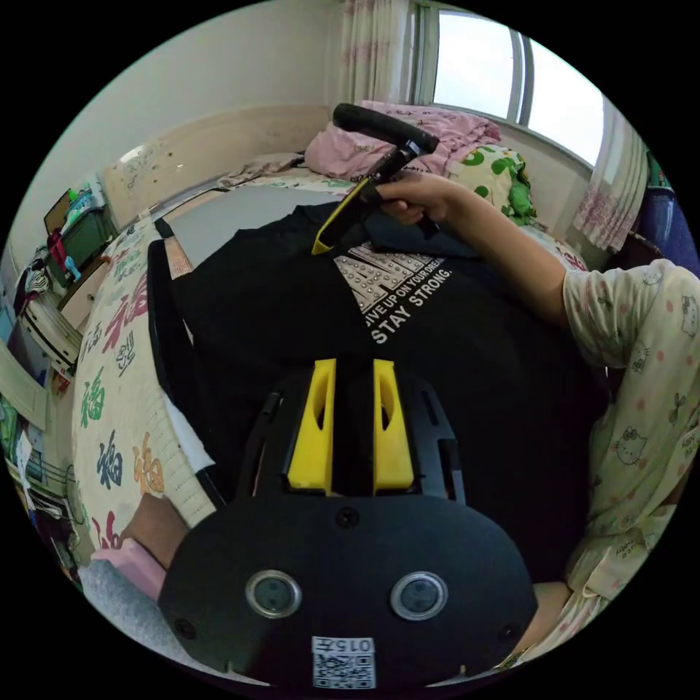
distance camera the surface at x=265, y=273 13.1 inches.
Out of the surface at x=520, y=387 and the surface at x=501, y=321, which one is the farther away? The surface at x=501, y=321.
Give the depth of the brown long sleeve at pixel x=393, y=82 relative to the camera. I don't see the brown long sleeve anywhere in the frame.
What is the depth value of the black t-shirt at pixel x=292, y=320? 10.8 inches.
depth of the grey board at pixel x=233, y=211 24.4 inches.
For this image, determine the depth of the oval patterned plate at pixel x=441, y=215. I can't tell, because I don't see any oval patterned plate.
